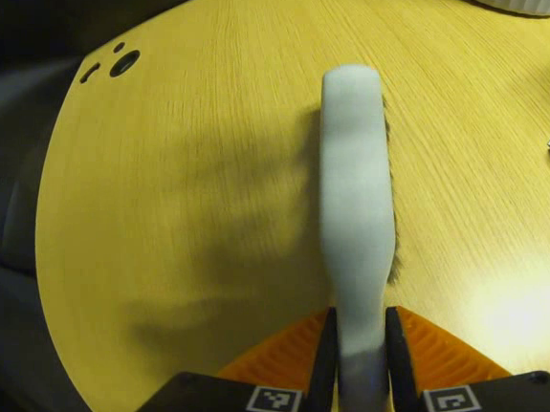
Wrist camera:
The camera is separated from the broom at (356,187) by 12.6 centimeters.
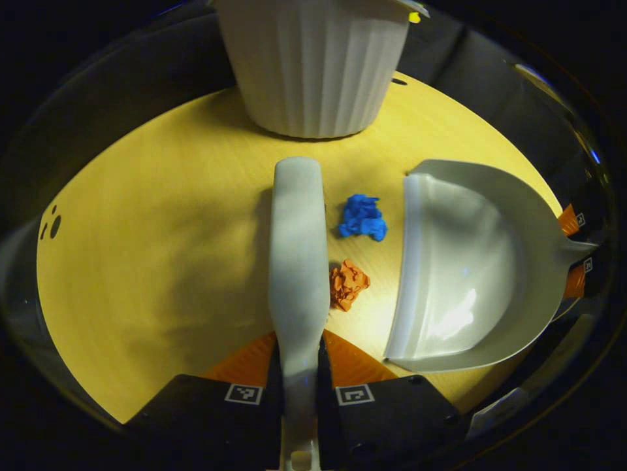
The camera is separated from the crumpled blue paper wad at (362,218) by 16.4 centimeters.
